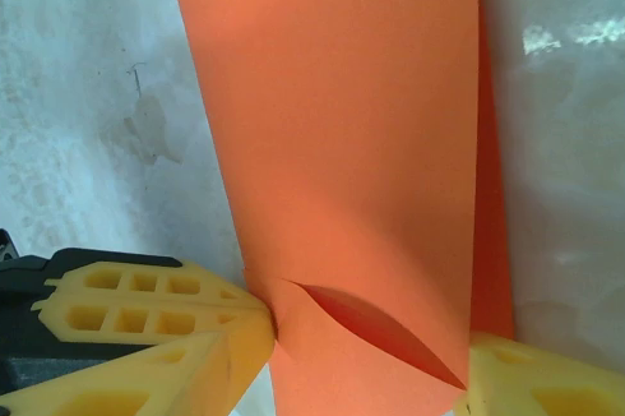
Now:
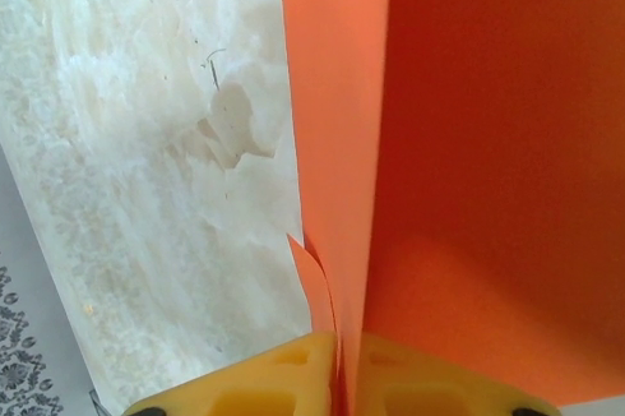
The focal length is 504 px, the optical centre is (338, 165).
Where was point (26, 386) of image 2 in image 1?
out of view
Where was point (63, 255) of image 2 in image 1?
[9, 208]
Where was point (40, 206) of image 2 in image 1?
out of view
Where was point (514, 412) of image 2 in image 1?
on the gripper
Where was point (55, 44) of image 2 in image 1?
[5, 12]
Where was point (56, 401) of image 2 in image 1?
out of view
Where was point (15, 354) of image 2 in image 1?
out of view
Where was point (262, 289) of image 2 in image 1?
hidden
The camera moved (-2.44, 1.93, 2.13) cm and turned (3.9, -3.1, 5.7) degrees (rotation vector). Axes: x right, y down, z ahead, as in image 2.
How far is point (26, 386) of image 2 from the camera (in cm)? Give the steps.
Same point in image 1: out of view, so can't triangulate
Depth ≈ 59.4 cm
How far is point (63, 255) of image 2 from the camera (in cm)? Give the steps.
Same point in image 1: (9, 208)
Lens distortion: small
With the camera's turn undone = (9, 208) rotated by (-3.9, 3.1, -5.7) degrees = (51, 271)
Parallax in y = 271 − 255 = 16 px
Pixels from centre = 271 − 165 = 106 px
Depth = (focal length × move down − pixels from centre × move ahead) / parallax = (504 × 1.93 − 106 × 2.13) / 16 = (972.72 − 225.78) / 16 = 746.94 / 16 = 46.7 cm
